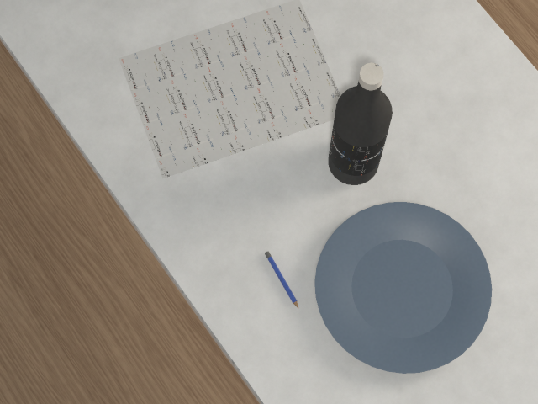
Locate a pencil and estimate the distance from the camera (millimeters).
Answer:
[282,279], 1674 millimeters

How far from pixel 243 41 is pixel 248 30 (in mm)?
20

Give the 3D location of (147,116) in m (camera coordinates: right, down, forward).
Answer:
(-0.183, -0.129, 1.762)

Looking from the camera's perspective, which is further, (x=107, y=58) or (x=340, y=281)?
(x=107, y=58)

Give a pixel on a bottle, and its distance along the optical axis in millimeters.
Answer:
(360, 129), 1543 millimeters

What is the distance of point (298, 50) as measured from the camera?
180.0 centimetres

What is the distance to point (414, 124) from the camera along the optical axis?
69.35 inches

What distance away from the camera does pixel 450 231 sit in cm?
169.1

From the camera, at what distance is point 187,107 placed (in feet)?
5.800

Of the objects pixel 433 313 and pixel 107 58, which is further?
pixel 107 58

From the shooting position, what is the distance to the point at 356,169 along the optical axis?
166.7 cm

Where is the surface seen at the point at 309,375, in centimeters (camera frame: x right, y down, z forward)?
(5.7, 24.3, 163.5)

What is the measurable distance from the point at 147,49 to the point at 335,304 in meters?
0.494

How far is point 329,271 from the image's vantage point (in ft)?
5.482

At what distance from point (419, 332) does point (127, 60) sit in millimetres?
605

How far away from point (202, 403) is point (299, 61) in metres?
0.839

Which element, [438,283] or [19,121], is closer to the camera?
[438,283]

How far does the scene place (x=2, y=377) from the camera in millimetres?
2349

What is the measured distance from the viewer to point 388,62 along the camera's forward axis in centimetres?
179.5
